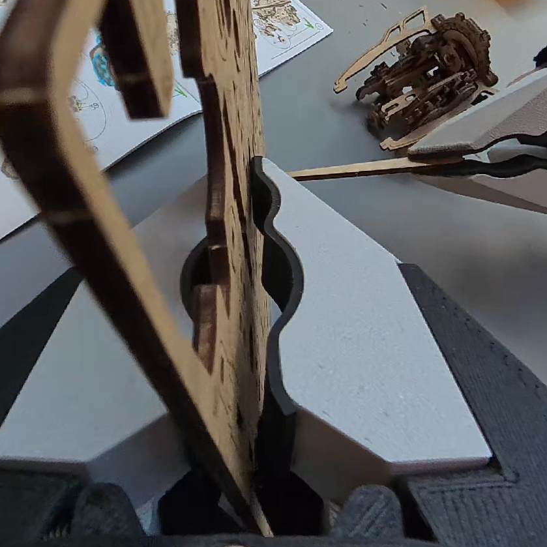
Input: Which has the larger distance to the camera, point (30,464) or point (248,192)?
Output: I think point (248,192).
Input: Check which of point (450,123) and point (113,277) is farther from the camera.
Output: It's point (450,123).
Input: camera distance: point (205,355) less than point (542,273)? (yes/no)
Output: yes
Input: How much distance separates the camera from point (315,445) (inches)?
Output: It's about 2.9 in away.
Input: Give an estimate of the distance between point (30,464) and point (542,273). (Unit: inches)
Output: Just about 13.1 in.
